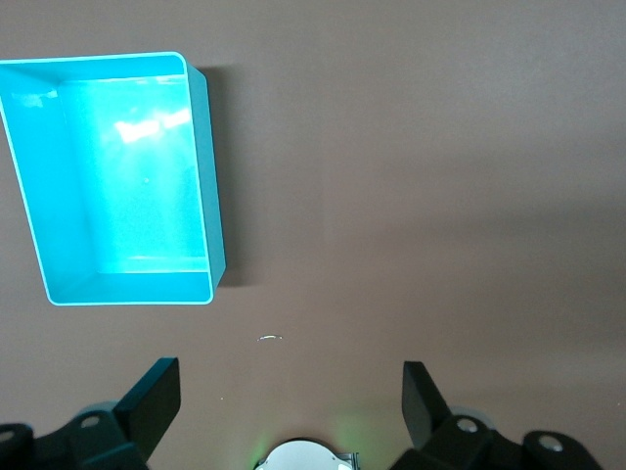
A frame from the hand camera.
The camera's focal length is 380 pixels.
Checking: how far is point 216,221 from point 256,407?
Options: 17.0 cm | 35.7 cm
35.7 cm
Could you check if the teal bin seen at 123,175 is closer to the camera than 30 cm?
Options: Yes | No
No
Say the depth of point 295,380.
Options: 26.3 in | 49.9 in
26.3 in
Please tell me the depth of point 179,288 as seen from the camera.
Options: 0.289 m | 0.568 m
0.568 m
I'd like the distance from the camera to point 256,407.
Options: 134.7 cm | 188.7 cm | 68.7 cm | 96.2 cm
68.7 cm
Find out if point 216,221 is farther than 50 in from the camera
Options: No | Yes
No
